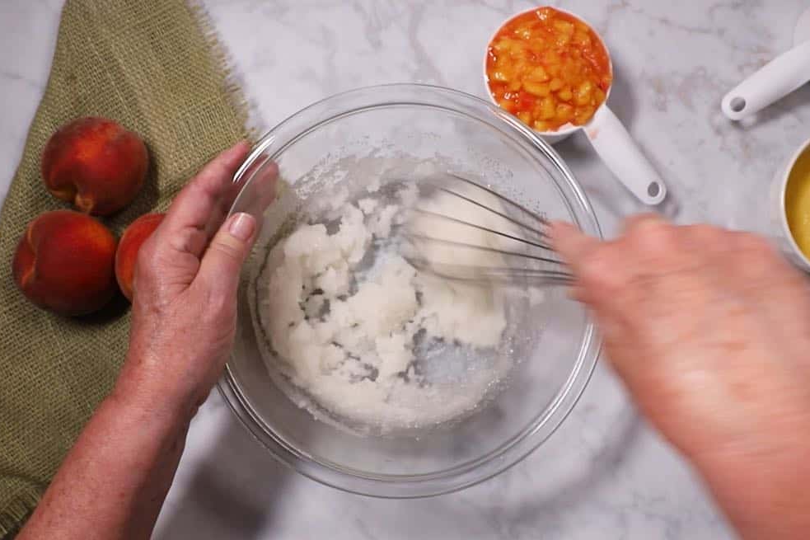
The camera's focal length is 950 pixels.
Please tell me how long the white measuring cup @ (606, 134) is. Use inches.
5.8

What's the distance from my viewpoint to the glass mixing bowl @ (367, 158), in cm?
63.0

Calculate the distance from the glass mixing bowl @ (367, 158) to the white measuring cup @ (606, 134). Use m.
0.155

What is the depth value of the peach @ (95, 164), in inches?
22.9

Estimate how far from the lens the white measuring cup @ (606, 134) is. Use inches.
23.2

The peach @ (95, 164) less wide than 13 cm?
Yep

